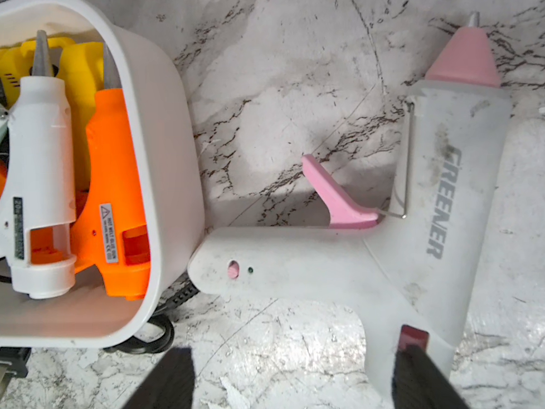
Sideways distance, fingertips to the white storage box located at [59, 316]? Use mm. Digits only. Use signs: + is right.

-133

With a tolerance of 32 millimeters, is the gripper pointed at the white glue gun located at [394, 264]?

no

I need the approach-axis distance from the fingertips to the white glue gun located at [394, 264]. Use mm. Digits only.

66

What's the approach distance from the fingertips to the white storage box located at [59, 316]? Use mm. Digits only.

88

